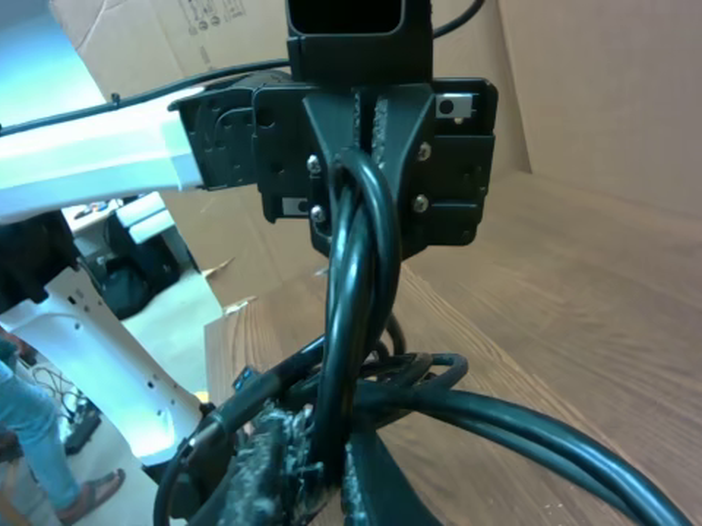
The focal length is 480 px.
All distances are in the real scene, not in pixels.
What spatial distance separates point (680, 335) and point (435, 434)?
30.7cm

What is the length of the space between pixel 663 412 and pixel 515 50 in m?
0.754

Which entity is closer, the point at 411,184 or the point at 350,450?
the point at 350,450

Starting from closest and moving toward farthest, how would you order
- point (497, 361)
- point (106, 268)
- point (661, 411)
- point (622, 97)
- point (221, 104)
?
point (221, 104)
point (661, 411)
point (497, 361)
point (622, 97)
point (106, 268)

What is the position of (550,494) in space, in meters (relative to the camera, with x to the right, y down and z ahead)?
(0.188, 0.220, 0.459)

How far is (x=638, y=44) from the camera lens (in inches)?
28.00

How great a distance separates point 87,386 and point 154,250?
3.490 metres

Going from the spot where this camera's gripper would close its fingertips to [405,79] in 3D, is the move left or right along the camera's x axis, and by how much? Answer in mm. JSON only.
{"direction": "right", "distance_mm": 28}

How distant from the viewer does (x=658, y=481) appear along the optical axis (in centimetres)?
43.8

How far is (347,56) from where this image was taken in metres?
0.186

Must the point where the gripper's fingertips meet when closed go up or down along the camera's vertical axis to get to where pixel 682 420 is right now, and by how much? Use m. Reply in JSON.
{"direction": "down", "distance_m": 0.119}

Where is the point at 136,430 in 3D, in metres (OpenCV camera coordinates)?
(-0.199, 0.155, 0.428)

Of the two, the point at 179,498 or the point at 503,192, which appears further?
the point at 503,192

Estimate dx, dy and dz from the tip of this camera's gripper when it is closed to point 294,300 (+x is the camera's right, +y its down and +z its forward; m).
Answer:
(-0.113, 0.043, 0.890)

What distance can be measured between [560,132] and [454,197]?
2.802ft

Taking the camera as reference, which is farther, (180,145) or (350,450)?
(180,145)

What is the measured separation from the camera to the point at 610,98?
798 mm

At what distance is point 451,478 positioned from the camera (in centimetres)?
50.9

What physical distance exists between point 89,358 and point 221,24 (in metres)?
0.718

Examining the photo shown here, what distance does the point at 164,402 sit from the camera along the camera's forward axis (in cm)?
43.2

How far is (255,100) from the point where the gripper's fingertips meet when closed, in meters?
0.141

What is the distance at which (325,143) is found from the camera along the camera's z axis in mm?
161

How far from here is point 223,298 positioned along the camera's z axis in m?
1.044

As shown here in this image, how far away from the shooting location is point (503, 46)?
1.015 meters

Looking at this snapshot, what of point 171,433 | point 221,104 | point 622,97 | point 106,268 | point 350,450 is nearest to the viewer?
point 350,450

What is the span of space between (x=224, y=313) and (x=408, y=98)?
0.939 metres

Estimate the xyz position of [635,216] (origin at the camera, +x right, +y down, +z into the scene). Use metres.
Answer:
(0.467, -0.076, 0.803)
